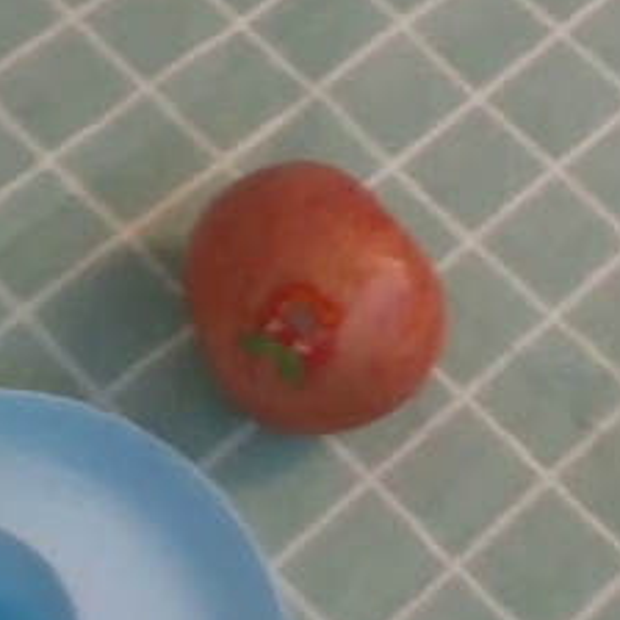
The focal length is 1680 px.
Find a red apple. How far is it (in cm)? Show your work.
Location: (311, 292)
Edge pixels: (249, 174), (371, 420)
Span in pixels = √((371 − 249)² + (420 − 174)²) = 275 px
Real span ≈ 9.0 cm
Distance from the camera = focal length × real span / span in pixels = 1680 × 9.0 / 275 = 55.0 cm
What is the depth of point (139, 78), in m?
0.623
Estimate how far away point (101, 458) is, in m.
0.551
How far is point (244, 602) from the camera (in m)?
0.538
